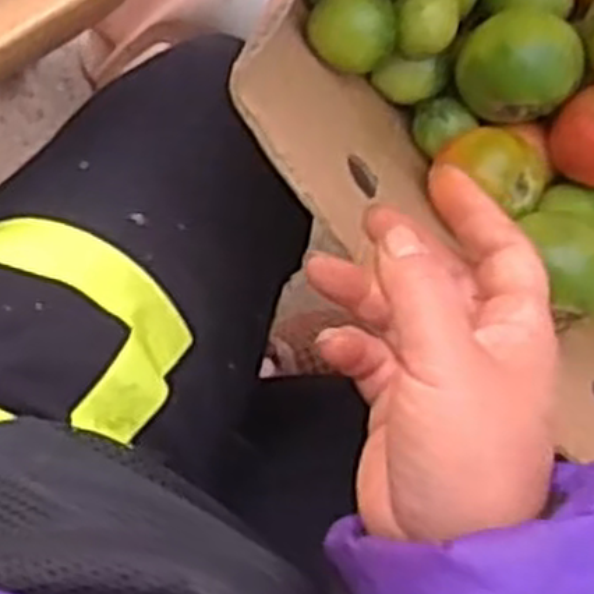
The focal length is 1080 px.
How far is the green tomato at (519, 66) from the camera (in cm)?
52.5
